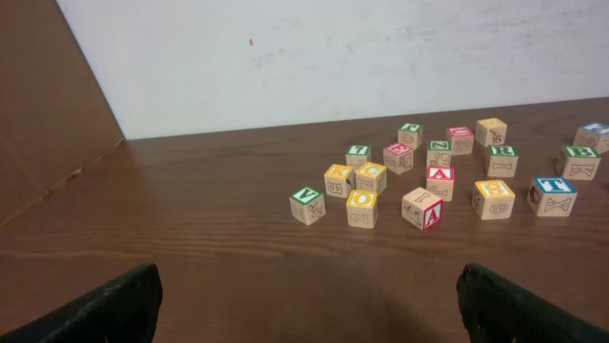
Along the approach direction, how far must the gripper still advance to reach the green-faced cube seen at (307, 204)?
Approx. 229mm.
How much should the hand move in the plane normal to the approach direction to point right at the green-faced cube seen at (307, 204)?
1mm right, 116mm down.
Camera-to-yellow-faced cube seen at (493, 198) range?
Approx. 314mm.
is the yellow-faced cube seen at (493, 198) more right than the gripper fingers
Yes.
